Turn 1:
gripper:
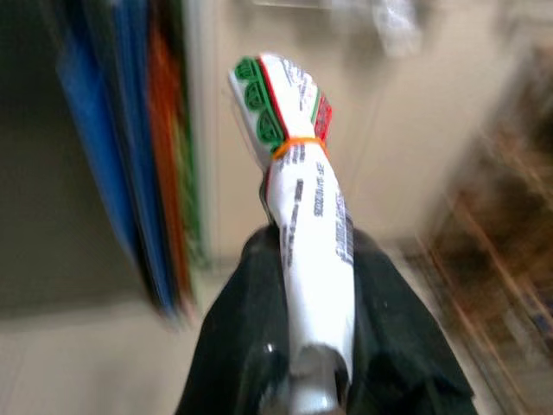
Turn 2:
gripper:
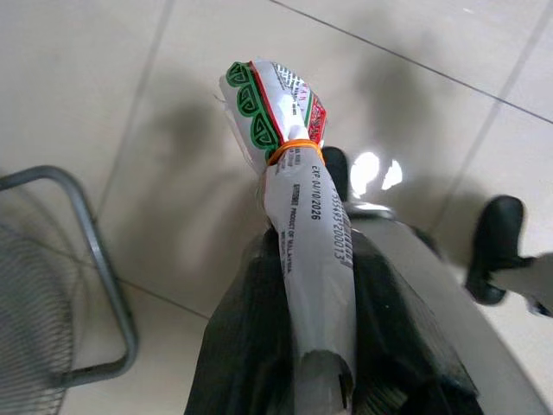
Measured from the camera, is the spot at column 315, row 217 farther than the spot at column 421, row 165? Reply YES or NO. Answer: NO.
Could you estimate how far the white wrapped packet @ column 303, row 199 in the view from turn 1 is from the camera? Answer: 7.0 centimeters.
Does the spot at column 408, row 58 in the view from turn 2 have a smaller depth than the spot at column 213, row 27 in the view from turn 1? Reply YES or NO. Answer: NO.
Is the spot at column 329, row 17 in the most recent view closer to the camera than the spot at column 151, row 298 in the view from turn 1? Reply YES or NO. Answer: YES.
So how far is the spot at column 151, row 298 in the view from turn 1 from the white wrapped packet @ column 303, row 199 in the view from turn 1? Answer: 86.7 centimeters.
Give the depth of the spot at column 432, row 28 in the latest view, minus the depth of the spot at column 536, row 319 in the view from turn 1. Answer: -19.1 centimeters.
